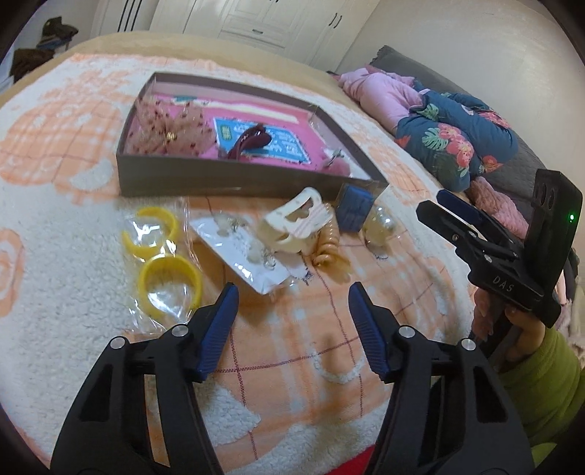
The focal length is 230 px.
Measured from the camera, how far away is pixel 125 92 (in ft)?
0.71

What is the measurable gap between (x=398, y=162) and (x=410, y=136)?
288 millimetres

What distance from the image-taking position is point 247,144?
0.731 feet

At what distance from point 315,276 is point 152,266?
11.5 centimetres

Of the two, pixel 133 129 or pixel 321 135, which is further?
pixel 321 135

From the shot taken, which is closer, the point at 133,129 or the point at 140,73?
the point at 133,129

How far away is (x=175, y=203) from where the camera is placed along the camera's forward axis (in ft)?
0.51

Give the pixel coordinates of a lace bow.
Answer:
[168, 124]

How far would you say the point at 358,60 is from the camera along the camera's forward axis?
2.06 m

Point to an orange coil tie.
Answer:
[329,249]

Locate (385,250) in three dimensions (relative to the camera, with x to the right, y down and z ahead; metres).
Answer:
(0.104, 0.020, 0.237)

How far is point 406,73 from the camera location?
1.39m

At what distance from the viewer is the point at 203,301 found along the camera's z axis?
0.12 meters

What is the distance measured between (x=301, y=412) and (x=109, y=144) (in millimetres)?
274

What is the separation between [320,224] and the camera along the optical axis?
0.17 metres

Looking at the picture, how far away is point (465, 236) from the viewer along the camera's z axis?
0.409 ft

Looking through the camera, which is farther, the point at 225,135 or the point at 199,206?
the point at 225,135

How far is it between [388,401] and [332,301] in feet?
0.31

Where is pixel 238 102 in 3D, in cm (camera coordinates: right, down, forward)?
(-8.8, -21.4, 31.6)
